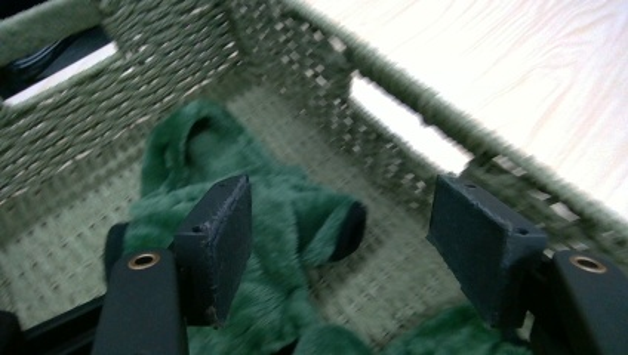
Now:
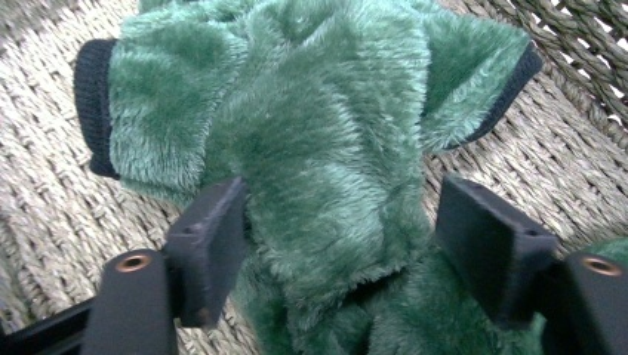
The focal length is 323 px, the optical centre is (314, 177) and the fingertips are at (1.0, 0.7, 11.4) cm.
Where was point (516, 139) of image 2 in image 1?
[364, 268]
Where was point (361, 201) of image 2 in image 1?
[267, 302]
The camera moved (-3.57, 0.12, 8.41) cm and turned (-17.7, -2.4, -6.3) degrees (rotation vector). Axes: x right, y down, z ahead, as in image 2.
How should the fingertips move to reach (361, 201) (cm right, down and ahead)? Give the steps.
Match in image 1: (267, 302)
Lens distortion: small
With the camera's turn undone = (267, 302) rotated by (17.7, 2.4, 6.3) degrees = (276, 192)
Disparity in x = 276 − 361 = -85 px
Pixels from centre = 276 − 314 = -38 px
Depth = (focal length × move right − pixels from centre × move ahead) / disparity = (323 × (-3.57) − (-38) × 8.41) / (-85) = (-1153.11 − (-319.58)) / (-85) = -833.53 / (-85) = 9.8 cm
Right of the camera = (x − centre x) × depth / focal length = (361 − 314) × 9.8 / 323 = 1.4 cm
Down from the camera = (y − centre y) × depth / focal length = (201 − 177) × 9.8 / 323 = 0.7 cm
Offset = (right, down, depth) − fingertips = (1.4, 0.7, 9.8) − (1.0, 0.7, 11.4) = (0.4, 0.0, -1.6) cm
Would closing now pinch that exact spot? yes
